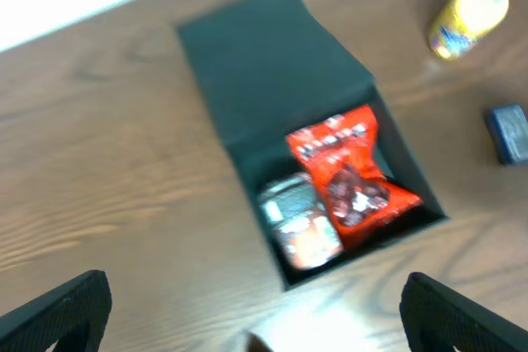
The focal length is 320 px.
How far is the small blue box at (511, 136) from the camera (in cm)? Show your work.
Real span ≈ 7.7 cm
Edges: (501, 107), (521, 162)
Apparent span = √((521 − 501)² + (162 − 107)²) = 59 px
Depth = focal length × real span / apparent span = 320 × 7.7 / 59 = 41.8 cm
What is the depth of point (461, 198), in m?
0.425
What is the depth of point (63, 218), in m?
0.453
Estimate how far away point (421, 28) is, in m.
0.473
